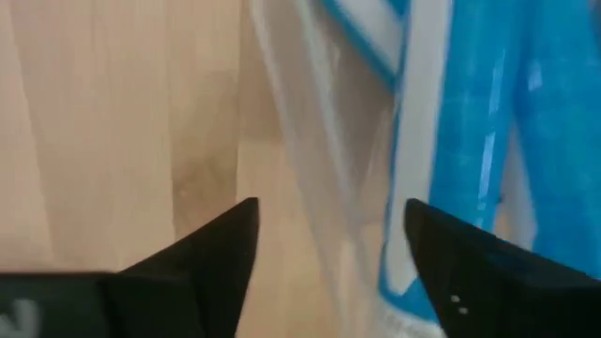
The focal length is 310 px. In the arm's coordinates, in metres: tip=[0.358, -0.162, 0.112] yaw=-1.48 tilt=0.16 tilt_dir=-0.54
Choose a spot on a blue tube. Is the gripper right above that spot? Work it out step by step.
Blue tube: at (560, 90)
Where the gripper would land: (299, 156)
Gap right in the picture: about 0.106 m
Gap up in the picture: about 0.047 m
Picture right, in the arm's axes = (cos(yaw), sin(yaw)) = (cos(-1.48), sin(-1.48)) = (0.091, -0.996)
Picture up, in the arm's axes = (-sin(yaw), cos(yaw)) = (0.996, 0.091)
Move = gap right * picture right + gap up * picture up = 0.106 * (0.091, -0.996) + 0.047 * (0.996, 0.091) = (0.056, -0.101) m
New position = tip + move = (0.358, -0.162) + (0.056, -0.101) = (0.414, -0.263) m
Length of the move = sqrt(0.056^2 + (-0.101)^2) = 0.115 m
Lined up (within 0.02 m)? 0.115 >= 0.02, so no
